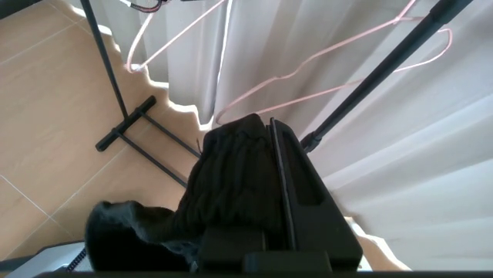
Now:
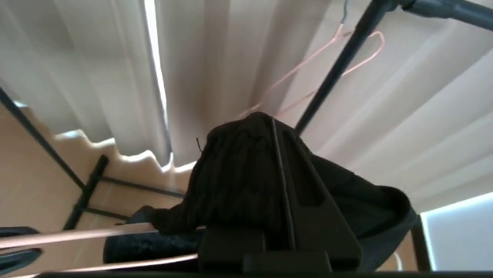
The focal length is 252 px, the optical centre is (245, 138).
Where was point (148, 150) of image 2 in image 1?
[193, 105]
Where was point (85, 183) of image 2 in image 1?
[128, 113]
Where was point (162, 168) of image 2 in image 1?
[200, 126]
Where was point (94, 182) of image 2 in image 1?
[136, 116]
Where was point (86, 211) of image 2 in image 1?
[121, 137]
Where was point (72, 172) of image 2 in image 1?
[120, 97]
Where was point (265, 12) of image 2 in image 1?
out of view
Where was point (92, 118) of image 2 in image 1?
[156, 58]
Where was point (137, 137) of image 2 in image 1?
[187, 89]
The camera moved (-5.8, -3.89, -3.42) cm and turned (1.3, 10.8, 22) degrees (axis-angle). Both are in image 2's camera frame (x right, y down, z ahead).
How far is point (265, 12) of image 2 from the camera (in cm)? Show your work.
In image 1: out of view, so can't triangulate
Depth ≈ 60.5 cm
